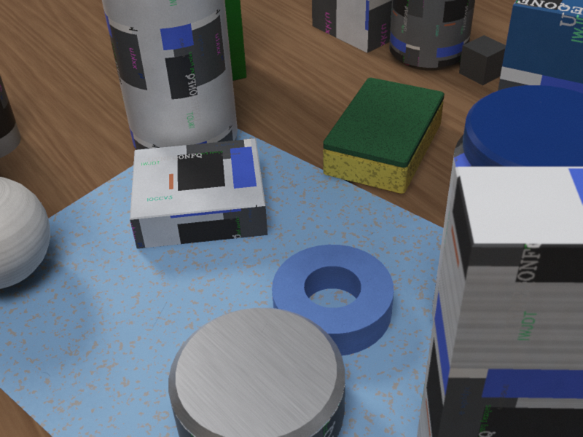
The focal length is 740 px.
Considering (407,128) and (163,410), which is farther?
(407,128)

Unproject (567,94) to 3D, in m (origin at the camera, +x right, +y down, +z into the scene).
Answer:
(0.127, -0.057, 0.340)

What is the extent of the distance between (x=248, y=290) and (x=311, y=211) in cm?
8.0

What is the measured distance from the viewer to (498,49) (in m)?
0.590

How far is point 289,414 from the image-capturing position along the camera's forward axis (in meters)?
0.332

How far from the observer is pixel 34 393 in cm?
38.7

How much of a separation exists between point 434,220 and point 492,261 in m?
0.260

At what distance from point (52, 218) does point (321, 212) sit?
180 millimetres

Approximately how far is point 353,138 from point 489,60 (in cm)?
16.1

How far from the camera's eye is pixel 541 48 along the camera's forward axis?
38.4cm

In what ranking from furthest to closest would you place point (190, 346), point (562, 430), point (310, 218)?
point (310, 218)
point (190, 346)
point (562, 430)

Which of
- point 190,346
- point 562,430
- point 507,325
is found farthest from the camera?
point 190,346

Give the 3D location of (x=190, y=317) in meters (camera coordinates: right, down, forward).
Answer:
(-0.058, 0.057, 0.423)

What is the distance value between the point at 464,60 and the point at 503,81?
20.6 centimetres

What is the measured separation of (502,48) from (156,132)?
0.287 metres

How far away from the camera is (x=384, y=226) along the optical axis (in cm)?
47.6

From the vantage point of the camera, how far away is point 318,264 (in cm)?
42.5

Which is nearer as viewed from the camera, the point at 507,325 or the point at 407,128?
the point at 507,325

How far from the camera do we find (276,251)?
46.1 cm

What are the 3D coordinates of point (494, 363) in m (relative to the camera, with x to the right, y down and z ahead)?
(0.070, 0.050, 0.253)

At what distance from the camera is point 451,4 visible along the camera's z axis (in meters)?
0.575

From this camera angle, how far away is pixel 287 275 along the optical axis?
419 millimetres

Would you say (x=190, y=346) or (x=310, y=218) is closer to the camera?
(x=190, y=346)
